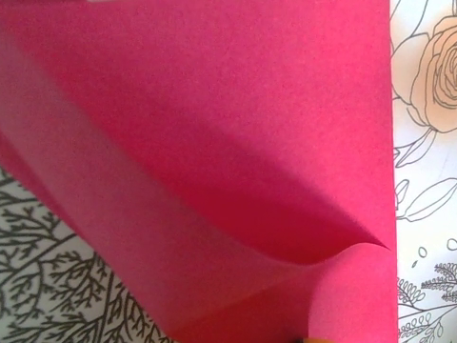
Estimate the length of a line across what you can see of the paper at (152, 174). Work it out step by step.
Actual size ≈ 7.2 cm
Opposite edges: (13, 174), (391, 174)
Size in pixels = 391 − 13 = 378 px
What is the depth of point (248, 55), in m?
0.061
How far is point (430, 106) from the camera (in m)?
0.086
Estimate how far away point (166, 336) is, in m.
0.072
